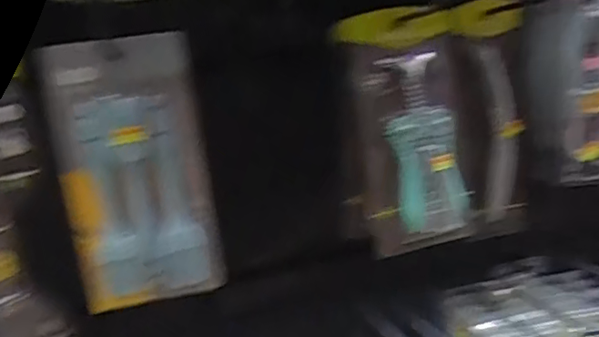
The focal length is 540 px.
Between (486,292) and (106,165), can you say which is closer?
(106,165)

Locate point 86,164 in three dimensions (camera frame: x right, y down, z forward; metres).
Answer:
(-0.178, -0.003, 0.447)

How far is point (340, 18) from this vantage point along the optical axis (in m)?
0.51

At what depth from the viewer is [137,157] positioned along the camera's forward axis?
45.0 centimetres

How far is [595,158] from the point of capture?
1.871 ft

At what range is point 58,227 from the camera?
0.47m

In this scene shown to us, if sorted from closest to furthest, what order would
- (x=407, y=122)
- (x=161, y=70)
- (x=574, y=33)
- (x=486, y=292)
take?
(x=161, y=70), (x=407, y=122), (x=574, y=33), (x=486, y=292)

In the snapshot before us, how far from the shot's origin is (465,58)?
0.53 meters

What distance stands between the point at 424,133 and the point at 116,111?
0.907 ft

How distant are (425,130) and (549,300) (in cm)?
30.7

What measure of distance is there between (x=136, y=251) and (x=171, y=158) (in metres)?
0.09

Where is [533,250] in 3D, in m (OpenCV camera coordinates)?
(0.387, 0.135, 0.890)

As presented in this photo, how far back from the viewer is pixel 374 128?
506 mm

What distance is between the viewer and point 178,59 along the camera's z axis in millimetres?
435

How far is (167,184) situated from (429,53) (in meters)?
0.27

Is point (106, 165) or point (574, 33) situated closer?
point (106, 165)

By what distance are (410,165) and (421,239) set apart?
7.7 centimetres

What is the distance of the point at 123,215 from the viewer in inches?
18.14

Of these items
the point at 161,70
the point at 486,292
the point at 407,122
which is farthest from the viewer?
the point at 486,292

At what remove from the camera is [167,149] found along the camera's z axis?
0.45 m

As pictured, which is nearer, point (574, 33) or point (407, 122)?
point (407, 122)

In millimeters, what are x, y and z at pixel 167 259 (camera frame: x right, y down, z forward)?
(-116, 79, 471)

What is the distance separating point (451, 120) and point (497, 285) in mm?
288
